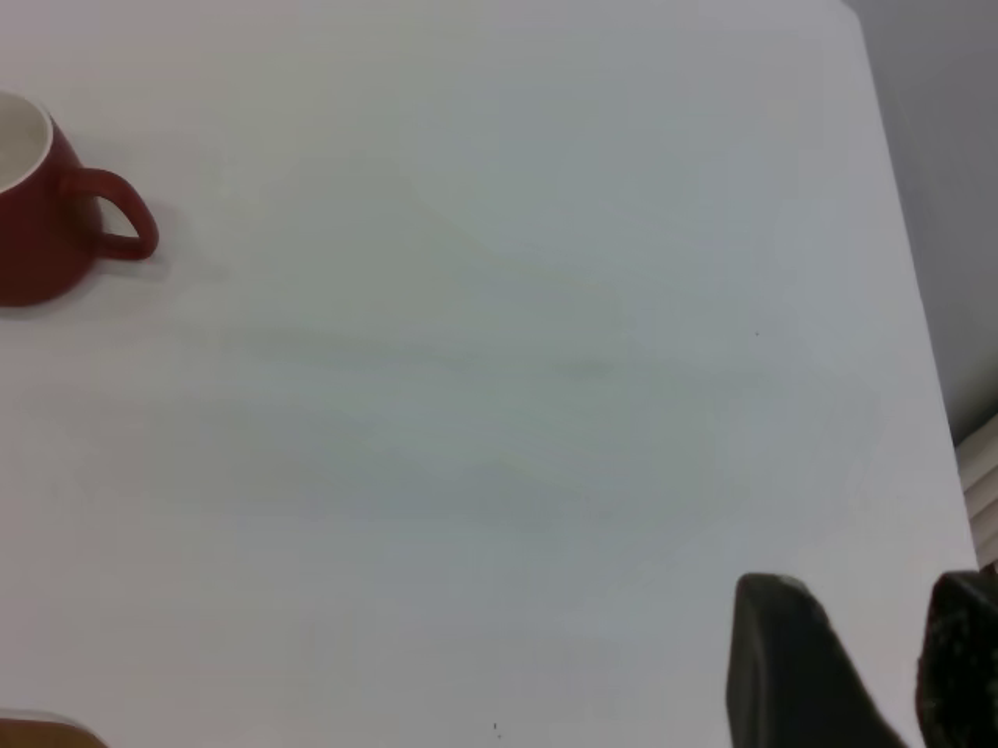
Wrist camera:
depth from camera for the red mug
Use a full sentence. Looking through the camera, the red mug is about 48.8 centimeters away.
